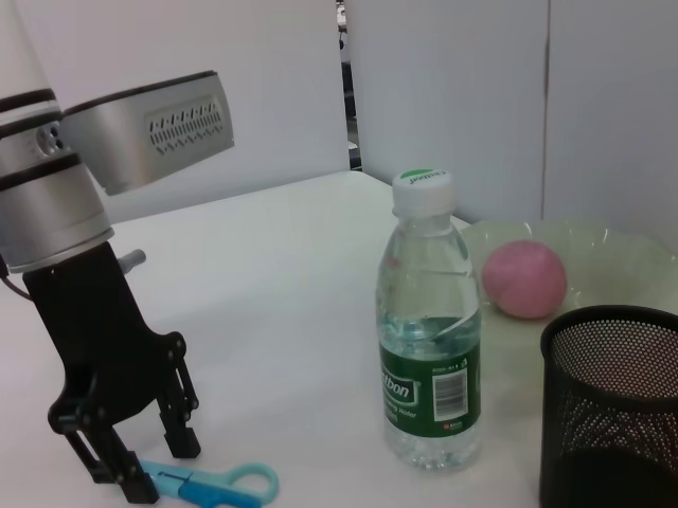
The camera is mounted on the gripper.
In the camera image, which one lacks the other on its right side: the bottle located at x=427, y=286 or the scissors located at x=206, y=489?
the bottle

If the robot kept only the left half of the image, would the scissors located at x=206, y=489 still be visible?
yes

Looking from the bottom of the picture upward, is the bottle located at x=427, y=286 seen later than the scissors located at x=206, y=489?
yes

If you swept your eyes down from the top edge of the picture, which of the scissors located at x=206, y=489 or the bottle located at x=427, y=286 would you come to first?
the bottle

